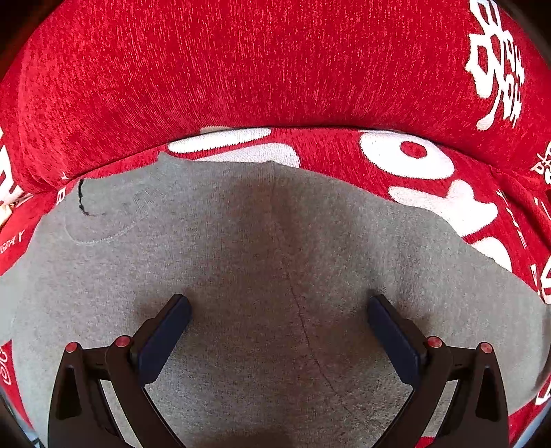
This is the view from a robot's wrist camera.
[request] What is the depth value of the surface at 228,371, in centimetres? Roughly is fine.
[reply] 9 centimetres.
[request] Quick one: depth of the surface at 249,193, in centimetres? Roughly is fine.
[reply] 13 centimetres.
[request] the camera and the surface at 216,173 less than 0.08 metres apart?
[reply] No.
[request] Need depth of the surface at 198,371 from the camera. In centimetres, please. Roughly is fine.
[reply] 8 centimetres.
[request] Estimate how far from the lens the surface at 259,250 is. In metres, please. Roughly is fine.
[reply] 0.11 metres.
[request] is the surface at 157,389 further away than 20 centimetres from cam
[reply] No.
